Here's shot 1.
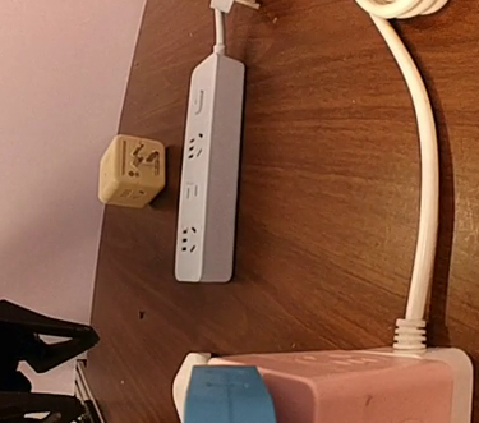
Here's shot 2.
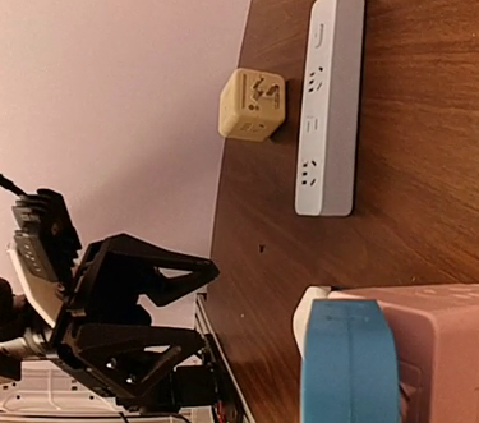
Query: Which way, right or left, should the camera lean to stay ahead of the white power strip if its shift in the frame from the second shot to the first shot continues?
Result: left
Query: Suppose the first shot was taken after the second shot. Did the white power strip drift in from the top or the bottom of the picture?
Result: the top
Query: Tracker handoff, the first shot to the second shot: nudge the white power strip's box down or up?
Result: up
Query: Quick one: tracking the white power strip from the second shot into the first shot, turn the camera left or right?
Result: left
